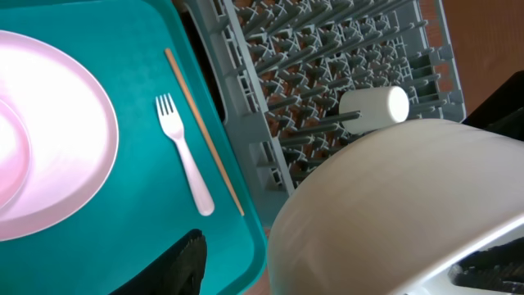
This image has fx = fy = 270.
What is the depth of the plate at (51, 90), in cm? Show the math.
True span: about 16.7 cm
Edges: (59, 50), (59, 221)
Span in pixels = 221 - 50 = 171 px
Distance = focal length * true span / span in pixels = 270 * 16.7 / 171 = 26.4 cm
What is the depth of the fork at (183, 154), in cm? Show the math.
True span: about 16.0 cm
Edges: (160, 96), (208, 215)
Span in pixels = sqrt((208 - 160)^2 + (215 - 96)^2) = 128 px
Distance = focal length * true span / span in pixels = 270 * 16.0 / 128 = 33.8 cm
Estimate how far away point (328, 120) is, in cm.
43.4
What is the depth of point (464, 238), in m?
0.063
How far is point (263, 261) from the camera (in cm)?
37.6
